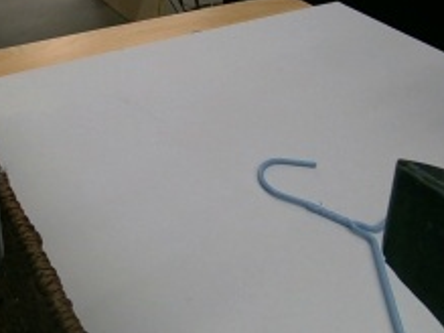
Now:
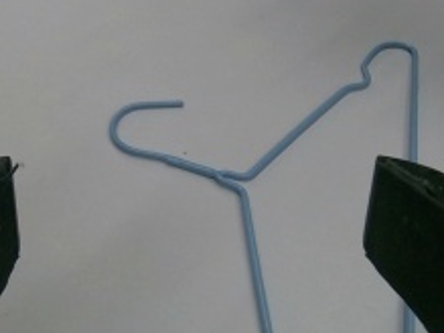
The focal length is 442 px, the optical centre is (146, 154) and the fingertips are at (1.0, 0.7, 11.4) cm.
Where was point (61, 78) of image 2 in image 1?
[214, 130]
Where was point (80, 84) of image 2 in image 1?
[229, 137]
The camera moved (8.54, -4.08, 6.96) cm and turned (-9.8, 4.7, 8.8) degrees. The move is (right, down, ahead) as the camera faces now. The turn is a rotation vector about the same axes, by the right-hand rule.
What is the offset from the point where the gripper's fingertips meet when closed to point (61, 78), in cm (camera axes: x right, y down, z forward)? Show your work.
Match in image 1: (214, 130)
Lens distortion: small
Corrected for the turn = (214, 130) rotated by (9.8, -4.7, -8.8) degrees = (168, 46)
Shift in x = 168 − 61 = 107 px
Pixels from centre = 168 − 146 = 22 px
Depth = (focal length × move right − pixels from centre × move ahead) ÷ shift = (442 × 8.54 − 22 × 6.96) ÷ 107 = (3774.68 − 153.12) ÷ 107 = 3621.56 ÷ 107 = 33.8 cm
Right of the camera = (x − centre x) × depth ÷ focal length = (61 − 146) × 33.8 ÷ 442 = -6.5 cm
Down from the camera = (y − centre y) × depth ÷ focal length = (78 − 154) × 33.8 ÷ 442 = -5.8 cm
From the fingertips = (right, down, depth) − fingertips = (-6.5, -5.8, 33.8) − (1.0, 0.7, 11.4) = (-7.5, -6.5, 22.4) cm
If I closed now, would that point be between the fingertips? no
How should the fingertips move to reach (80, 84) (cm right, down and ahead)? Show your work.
Match in image 1: (229, 137)
Lens distortion: small
Corrected for the turn = (229, 137) rotated by (9.8, -4.7, -8.8) degrees = (184, 51)
Shift in x = 184 − 80 = 104 px
Pixels from centre = 184 − 146 = 38 px
Depth = (focal length × move right − pixels from centre × move ahead) ÷ shift = (442 × 8.54 − 38 × 6.96) ÷ 104 = (3774.68 − 264.48) ÷ 104 = 3510.2 ÷ 104 = 33.8 cm
Right of the camera = (x − centre x) × depth ÷ focal length = (80 − 146) × 33.8 ÷ 442 = -5.0 cm
Down from the camera = (y − centre y) × depth ÷ focal length = (84 − 154) × 33.8 ÷ 442 = -5.4 cm
From the fingertips = (right, down, depth) − fingertips = (-5.0, -5.4, 33.8) − (1.0, 0.7, 11.4) = (-6.0, -6.1, 22.4) cm
If I closed now, would that point be between the fingertips? no
